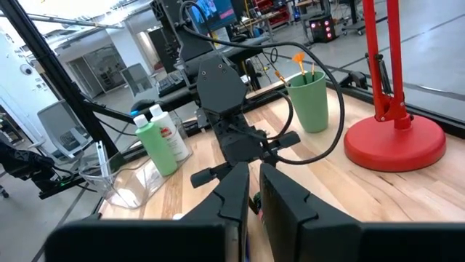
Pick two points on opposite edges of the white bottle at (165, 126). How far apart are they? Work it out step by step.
Physical span: about 16.4 cm
Opposite edges: (153, 106), (185, 157)
Span in the image = sqrt((185 - 153)^2 + (157 - 106)^2) = 60 px
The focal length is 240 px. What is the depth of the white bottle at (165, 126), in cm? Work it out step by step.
Depth = focal length * physical span / span in the image = 240 * 16.4 / 60 = 65.6 cm
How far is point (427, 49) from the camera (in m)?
2.74
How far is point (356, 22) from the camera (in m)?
4.56
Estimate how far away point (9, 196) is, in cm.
349.2
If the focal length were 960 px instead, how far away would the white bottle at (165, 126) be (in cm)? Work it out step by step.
Depth = focal length * physical span / span in the image = 960 * 16.4 / 60 = 262.4 cm
